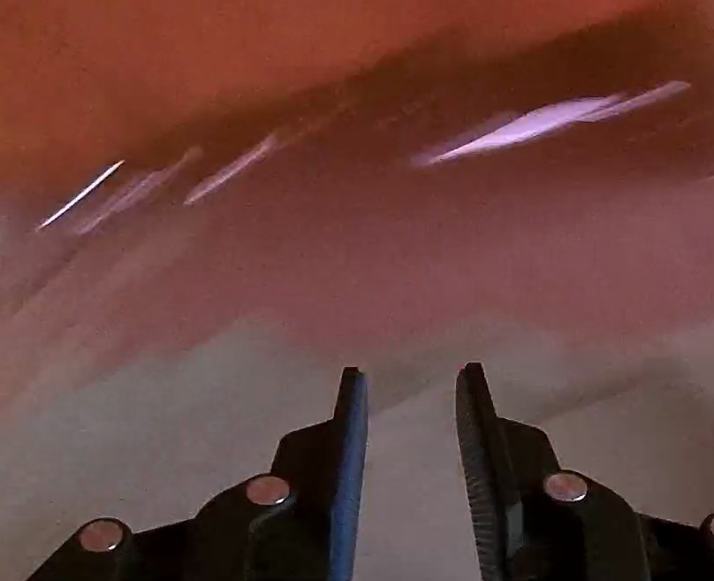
Of pixel 446,335 and pixel 619,366, the one nearer the lens is pixel 619,366.
When pixel 198,227 and pixel 496,355 are compared by distance to the camera, the closer is pixel 496,355.
Seen from the camera, pixel 563,365 lies at a depth of twenty-three centimetres.
Between pixel 60,419 and pixel 451,579, the greater distance from the camera belongs to pixel 60,419.
The distance separating pixel 496,355 and pixel 198,227 is roughly thirty-three centimetres.
Taking depth into account, pixel 60,419 and pixel 563,365 are thirty-four centimetres apart.
